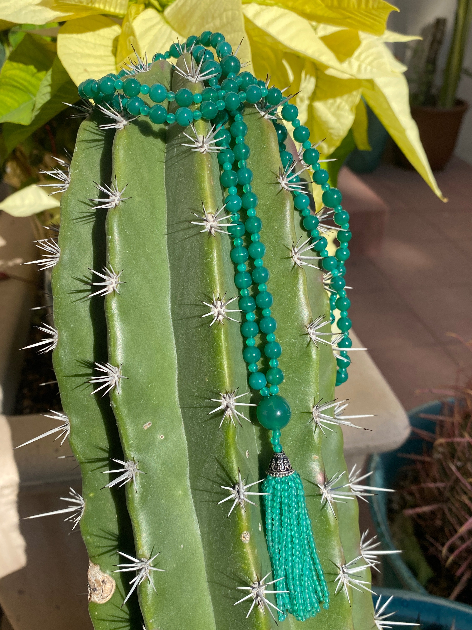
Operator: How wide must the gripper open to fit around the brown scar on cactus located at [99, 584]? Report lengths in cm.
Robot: 1.4cm
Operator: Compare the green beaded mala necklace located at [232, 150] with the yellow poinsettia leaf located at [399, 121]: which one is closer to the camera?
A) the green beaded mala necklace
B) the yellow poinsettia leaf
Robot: A)
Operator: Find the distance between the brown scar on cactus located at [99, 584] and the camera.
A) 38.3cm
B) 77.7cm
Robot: A)
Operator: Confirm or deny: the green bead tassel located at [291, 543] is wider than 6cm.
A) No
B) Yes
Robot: A)
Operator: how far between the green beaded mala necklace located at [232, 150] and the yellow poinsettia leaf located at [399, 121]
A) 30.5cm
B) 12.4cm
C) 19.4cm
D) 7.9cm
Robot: B)
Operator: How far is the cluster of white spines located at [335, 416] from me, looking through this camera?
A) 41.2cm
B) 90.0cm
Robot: A)
